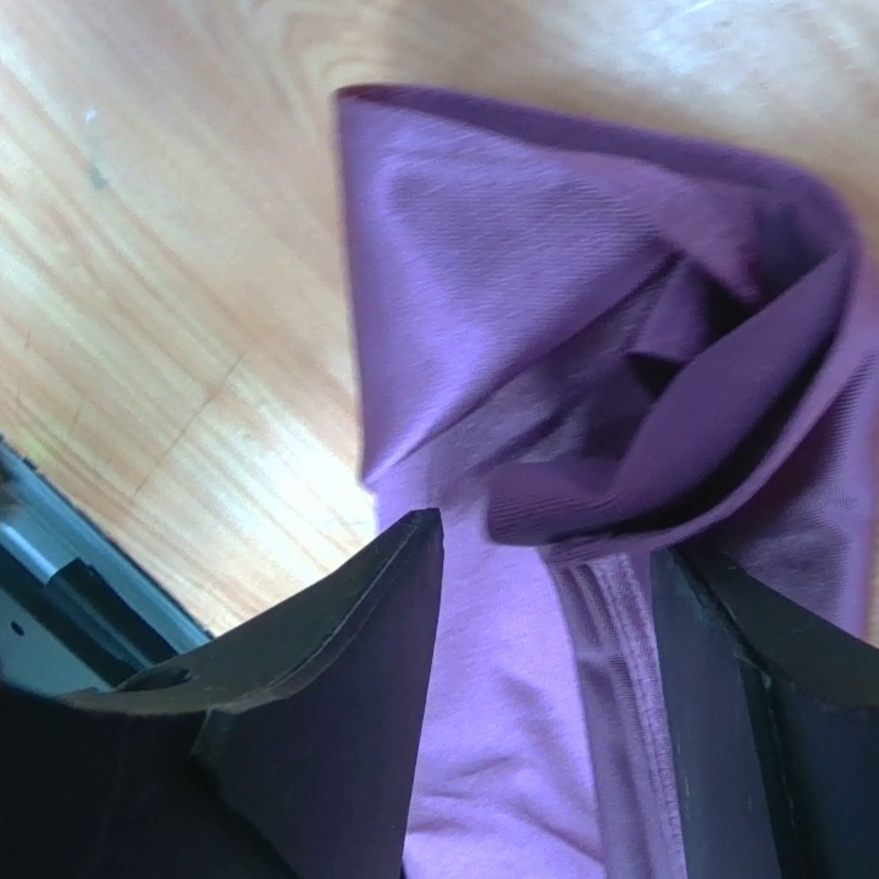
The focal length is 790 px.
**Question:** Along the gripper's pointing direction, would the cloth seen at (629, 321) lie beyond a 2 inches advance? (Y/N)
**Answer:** N.

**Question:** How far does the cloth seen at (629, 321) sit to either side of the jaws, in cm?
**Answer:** 1.5 centimetres to the right.

